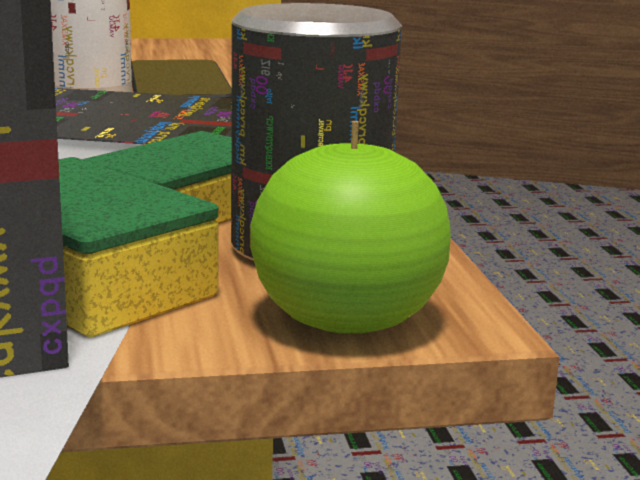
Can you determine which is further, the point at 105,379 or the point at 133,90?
the point at 133,90

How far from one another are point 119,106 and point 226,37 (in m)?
0.441

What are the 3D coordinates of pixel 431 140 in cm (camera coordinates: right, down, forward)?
(38.2, -34.1, 372.8)

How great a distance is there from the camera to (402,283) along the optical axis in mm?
389

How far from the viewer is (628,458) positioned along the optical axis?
6.415 feet

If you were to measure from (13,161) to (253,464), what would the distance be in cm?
97.5

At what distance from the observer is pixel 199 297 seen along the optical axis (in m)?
0.443

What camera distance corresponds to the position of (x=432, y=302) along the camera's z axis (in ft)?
1.487

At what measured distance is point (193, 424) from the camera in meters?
0.392

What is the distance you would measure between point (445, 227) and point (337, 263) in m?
0.048

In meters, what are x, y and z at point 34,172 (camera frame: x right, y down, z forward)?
(-0.094, -0.022, 0.357)

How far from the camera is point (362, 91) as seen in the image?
45.4 centimetres

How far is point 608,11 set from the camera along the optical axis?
3.471 metres

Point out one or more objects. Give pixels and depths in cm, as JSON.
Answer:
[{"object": "phone", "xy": [180, 78], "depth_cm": 85.9}]

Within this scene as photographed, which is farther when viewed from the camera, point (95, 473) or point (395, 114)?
point (95, 473)

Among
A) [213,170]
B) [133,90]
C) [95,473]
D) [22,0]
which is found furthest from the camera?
[95,473]

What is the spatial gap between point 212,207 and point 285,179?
49 mm

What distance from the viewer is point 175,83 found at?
0.839m
